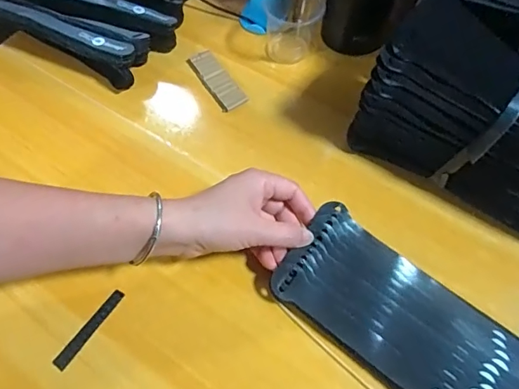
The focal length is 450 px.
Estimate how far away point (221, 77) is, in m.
0.484
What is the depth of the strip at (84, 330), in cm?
36.1
